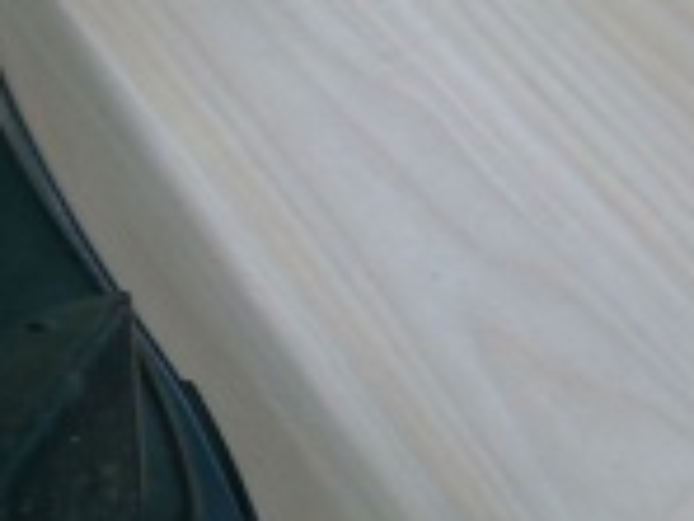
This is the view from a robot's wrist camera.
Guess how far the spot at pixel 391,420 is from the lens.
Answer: 0.24 m
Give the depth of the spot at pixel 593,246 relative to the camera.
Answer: 0.26 m
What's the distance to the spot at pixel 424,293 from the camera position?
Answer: 0.25 m
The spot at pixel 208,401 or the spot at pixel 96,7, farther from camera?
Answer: The spot at pixel 96,7
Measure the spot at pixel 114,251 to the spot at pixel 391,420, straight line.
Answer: 0.08 m
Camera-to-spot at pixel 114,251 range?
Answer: 0.26 m
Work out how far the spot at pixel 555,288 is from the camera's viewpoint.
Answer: 0.26 m
